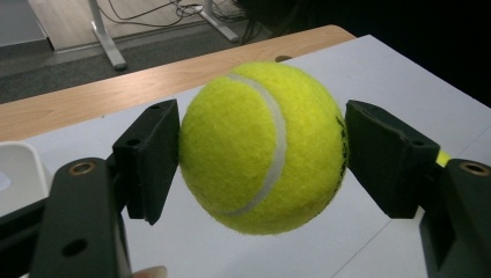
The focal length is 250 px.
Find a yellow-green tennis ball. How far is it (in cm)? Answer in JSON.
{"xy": [263, 140], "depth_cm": 8.1}
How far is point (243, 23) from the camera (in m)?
2.04
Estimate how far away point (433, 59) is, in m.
0.92
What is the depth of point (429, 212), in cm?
7.5
